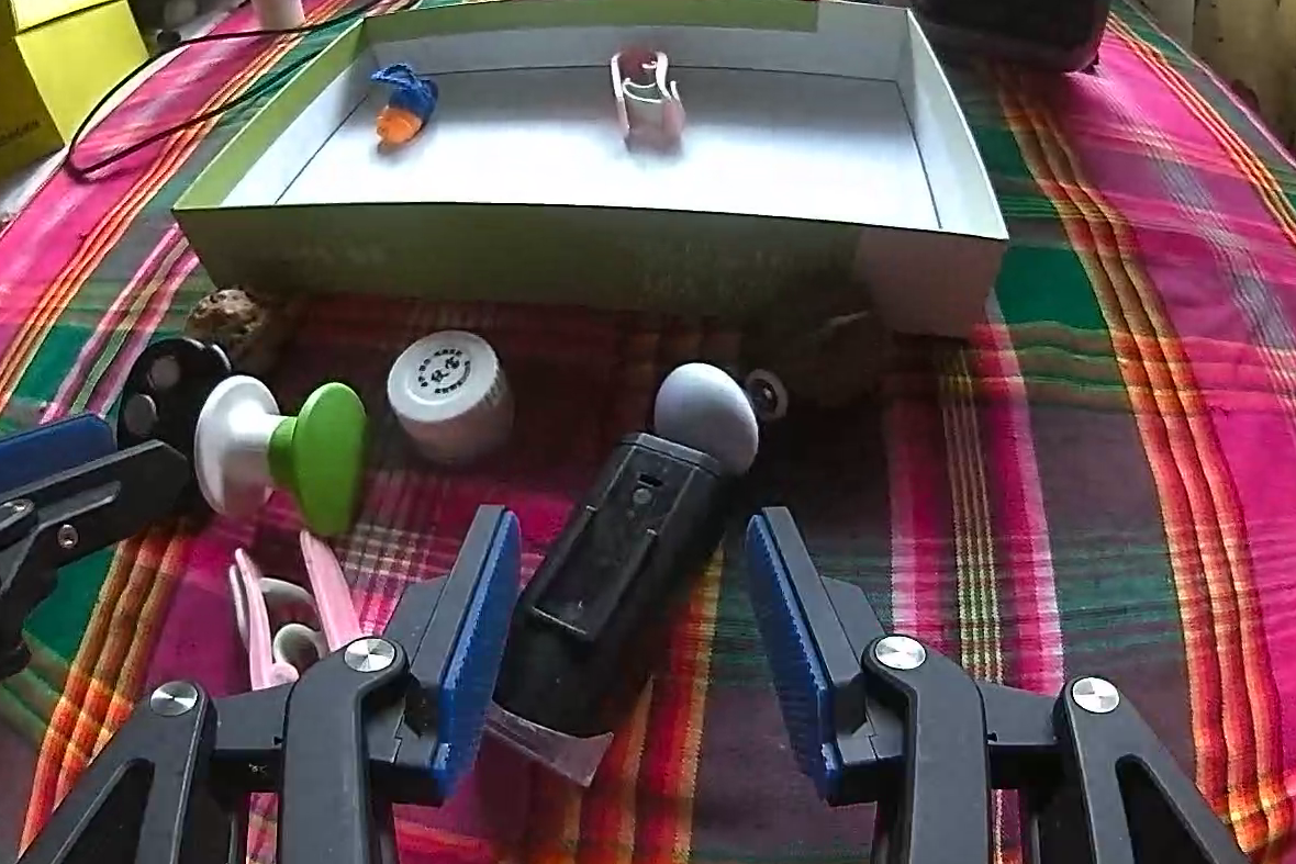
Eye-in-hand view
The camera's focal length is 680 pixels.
(1) If the white jar were packed so it is in the same image column as the pink clip, would that mean pushing it left?
Solution: no
(2) With depth measured from the camera, does `depth(the pink clip) > depth(the white jar)` hold?
Solution: yes
(3) Would a camera move just long enough to touch the white jar be too short to touch the pink clip?
Solution: yes
(4) Using pixel coordinates with the origin at the top-left corner, does the pink clip have a smaller x value than the white jar?
Solution: no
